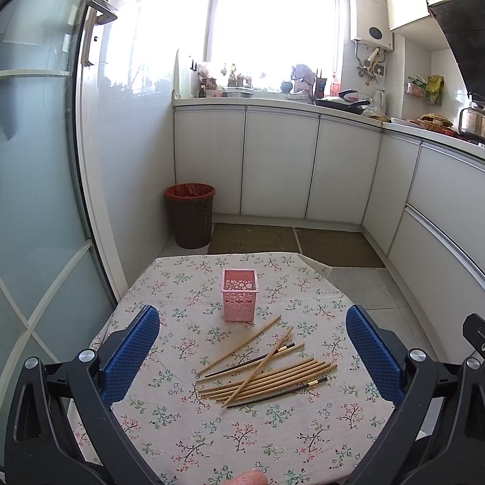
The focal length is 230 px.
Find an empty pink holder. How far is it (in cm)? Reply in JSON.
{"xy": [240, 294], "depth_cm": 46.5}
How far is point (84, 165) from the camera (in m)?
0.351
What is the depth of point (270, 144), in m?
1.168
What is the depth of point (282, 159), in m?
1.210
